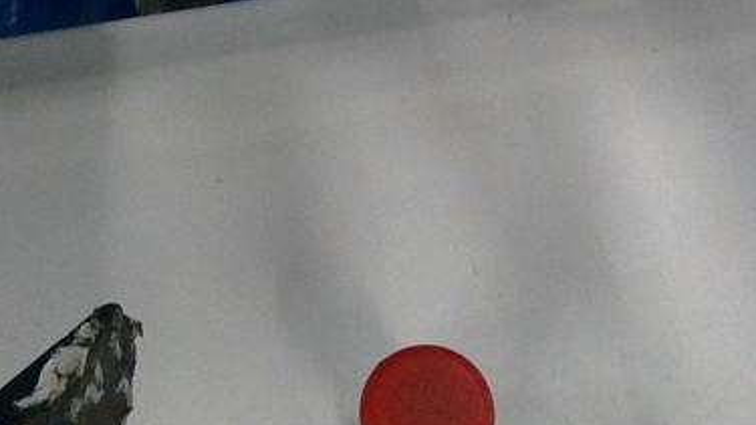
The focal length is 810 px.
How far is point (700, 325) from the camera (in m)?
0.315
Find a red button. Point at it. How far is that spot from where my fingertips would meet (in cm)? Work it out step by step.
Where the fingertips would meet: at (476, 327), depth ≈ 10.0 cm
Red button: at (426, 417), depth ≈ 22.6 cm
Ahead = object depth − fingertip depth = 22.6 − 10.0 = 12.6 cm
Right of the fingertips ≈ -0.3 cm
Down from the fingertips ≈ 5.4 cm
Straight-line distance = √(ahead² + right² + down²) = √(12.6² + (-0.3)² + 5.4²) = 13.7 cm
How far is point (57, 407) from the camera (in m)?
0.079
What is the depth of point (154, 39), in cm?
40.7
